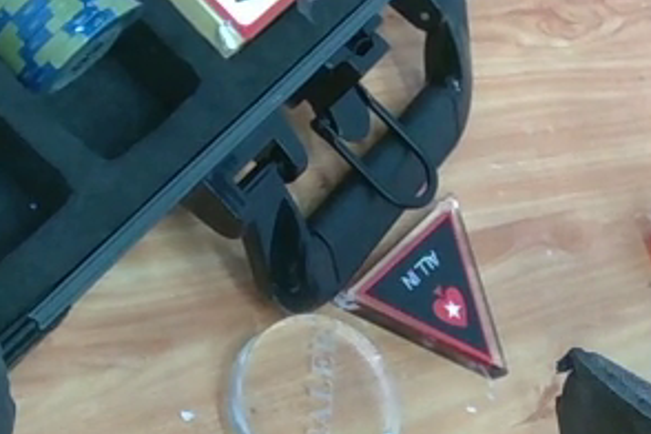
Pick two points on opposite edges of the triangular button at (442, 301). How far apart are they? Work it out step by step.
Physical span ≈ 5.9 cm
Edges: (394, 249), (506, 369)
Apparent span = √((506 − 394)² + (369 − 249)²) = 164 px
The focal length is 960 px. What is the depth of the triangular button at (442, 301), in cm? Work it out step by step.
Distance from the camera = focal length × physical span ÷ apparent span = 960 × 5.9 ÷ 164 = 34.5 cm
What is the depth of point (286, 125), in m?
0.27
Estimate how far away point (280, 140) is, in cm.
27.1
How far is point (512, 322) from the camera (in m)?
0.36
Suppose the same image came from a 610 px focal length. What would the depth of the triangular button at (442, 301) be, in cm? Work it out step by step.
Distance from the camera = focal length × physical span ÷ apparent span = 610 × 5.9 ÷ 164 = 21.9 cm
